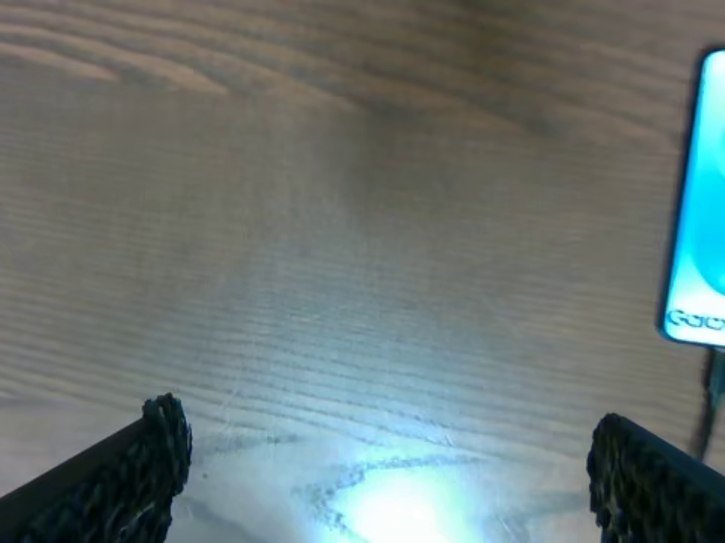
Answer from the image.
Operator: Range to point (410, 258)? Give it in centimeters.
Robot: 27.1 cm
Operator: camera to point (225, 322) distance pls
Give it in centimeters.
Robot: 27.9 cm
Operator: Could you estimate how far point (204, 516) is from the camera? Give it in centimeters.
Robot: 28.6 cm
